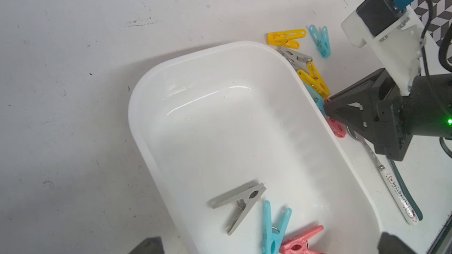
Prompt: What advance is still needed to bring the fingertips level with the red peg at (295, 246)?
Response: Roughly 96 mm.

Prompt: Operator question: is the red peg at (295, 246) to the gripper's left in this view? (yes/no)
Response: No.

Prompt: In the hand cam, gripper up or down to aim squarely at the red peg at (295, 246)?
Response: Down.

